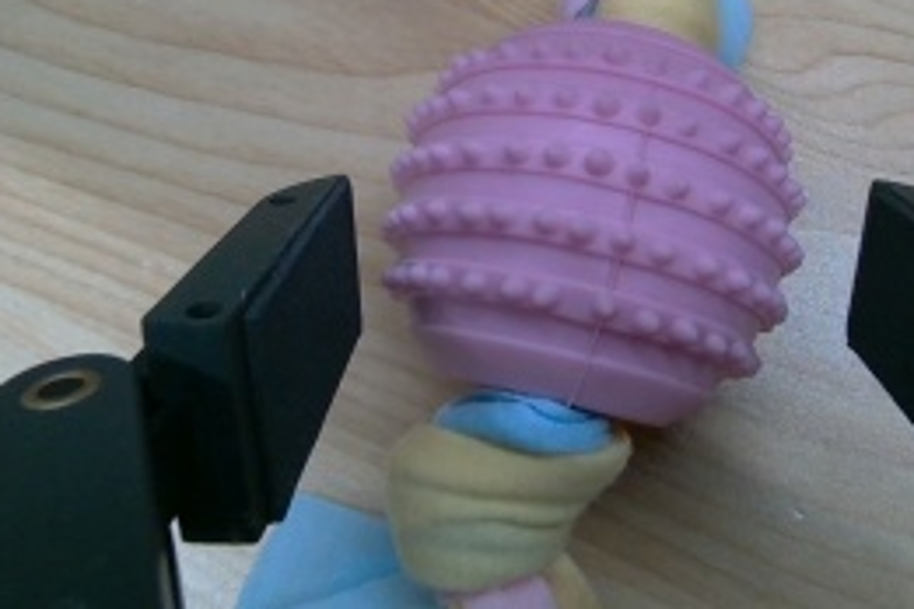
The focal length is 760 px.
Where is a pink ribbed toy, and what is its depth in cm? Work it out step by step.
Location: (586, 225)
Endpoints: (398, 164), (795, 263)
Size in pixels = sqrt((795 - 398)^2 + (263 - 164)^2) = 409 px
Actual size: about 4.5 cm
Depth = focal length * actual size / size in pixels = 760 * 4.5 / 409 = 8.4 cm
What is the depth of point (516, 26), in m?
0.154
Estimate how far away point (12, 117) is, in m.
0.144
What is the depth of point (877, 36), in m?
0.155
